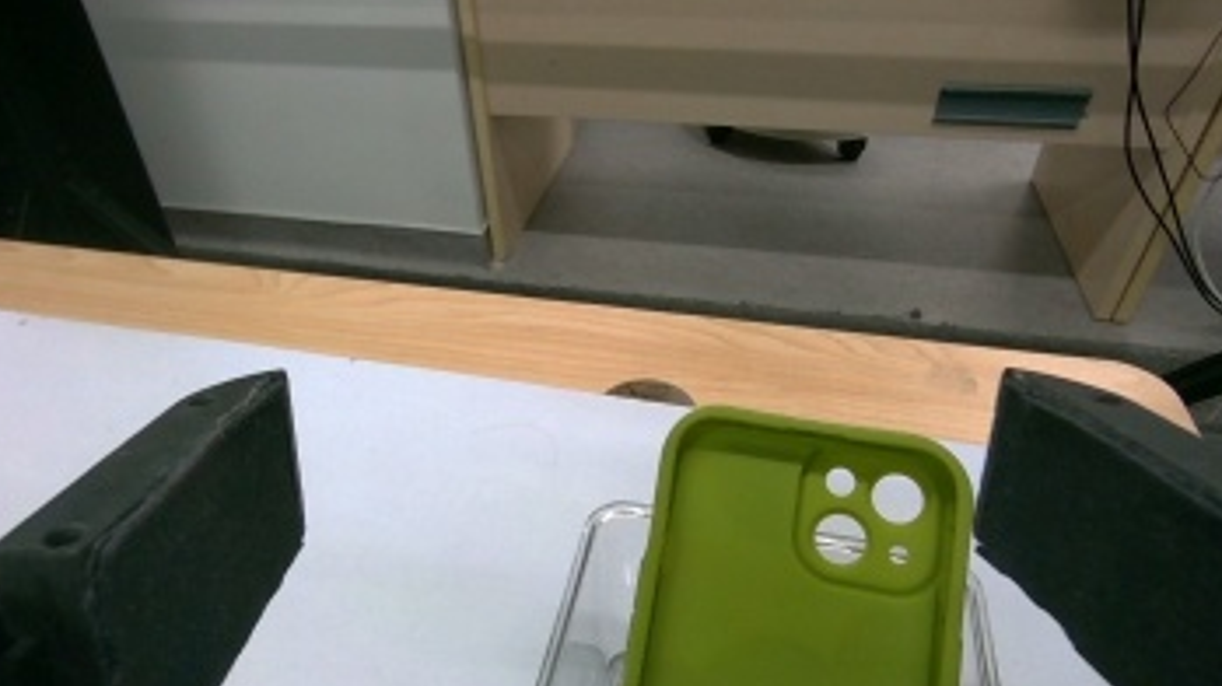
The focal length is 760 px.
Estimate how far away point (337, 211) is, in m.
1.64
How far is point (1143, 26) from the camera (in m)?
1.05
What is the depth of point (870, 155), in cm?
194.1
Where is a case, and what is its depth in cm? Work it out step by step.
Pixel: (779, 635)
Opposite edges: (639, 585), (962, 626)
Apparent size = sqrt((962 - 639)^2 + (626 - 585)^2) = 326 px
True size ≈ 7.5 cm
Depth = focal length * true size / apparent size = 760 * 7.5 / 326 = 17.5 cm
